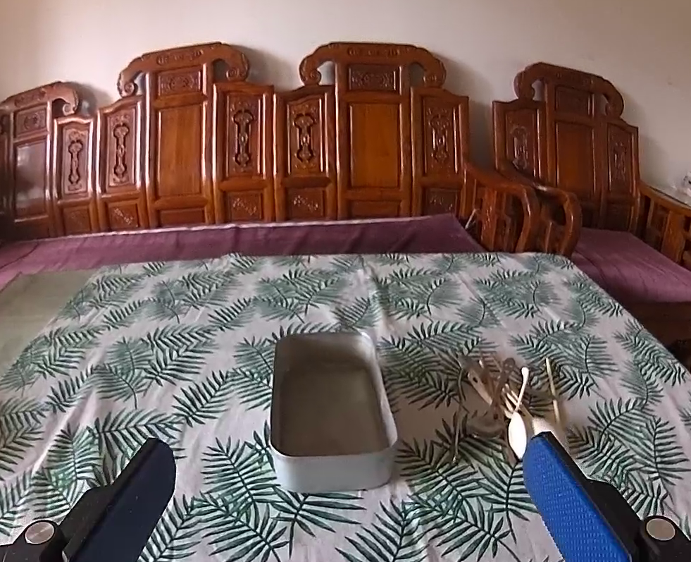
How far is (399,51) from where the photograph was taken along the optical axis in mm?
1412

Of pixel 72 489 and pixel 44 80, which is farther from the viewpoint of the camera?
pixel 44 80

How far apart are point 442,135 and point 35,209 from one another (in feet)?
5.47

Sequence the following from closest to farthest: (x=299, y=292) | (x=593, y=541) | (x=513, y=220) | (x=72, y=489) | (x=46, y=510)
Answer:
1. (x=593, y=541)
2. (x=46, y=510)
3. (x=72, y=489)
4. (x=299, y=292)
5. (x=513, y=220)

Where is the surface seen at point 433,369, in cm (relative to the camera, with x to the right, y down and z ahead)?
(12.0, 11.9, 57.2)

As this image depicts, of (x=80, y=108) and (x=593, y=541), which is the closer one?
(x=593, y=541)

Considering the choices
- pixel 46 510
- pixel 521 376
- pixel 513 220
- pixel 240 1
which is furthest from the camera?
pixel 240 1

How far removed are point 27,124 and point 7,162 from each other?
7.70 inches

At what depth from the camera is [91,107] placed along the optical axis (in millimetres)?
1439

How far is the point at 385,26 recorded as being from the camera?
140.7 cm

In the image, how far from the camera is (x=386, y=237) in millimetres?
1345

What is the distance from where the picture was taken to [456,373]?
561mm

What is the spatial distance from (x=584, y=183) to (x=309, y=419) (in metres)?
1.57

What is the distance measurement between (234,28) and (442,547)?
1.66 metres

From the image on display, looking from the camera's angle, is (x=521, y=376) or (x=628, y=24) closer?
(x=521, y=376)

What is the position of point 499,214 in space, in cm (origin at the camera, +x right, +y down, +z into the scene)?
(44.8, -19.9, 120.7)

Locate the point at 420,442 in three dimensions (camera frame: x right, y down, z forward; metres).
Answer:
(0.082, 0.177, 0.449)

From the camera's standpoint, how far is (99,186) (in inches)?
57.99

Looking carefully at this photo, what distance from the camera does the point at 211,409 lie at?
49.3cm

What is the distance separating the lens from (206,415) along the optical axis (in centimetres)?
48.2

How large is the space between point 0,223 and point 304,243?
1.42m

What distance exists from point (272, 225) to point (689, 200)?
1.71 metres

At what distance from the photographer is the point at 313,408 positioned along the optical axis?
0.50 m
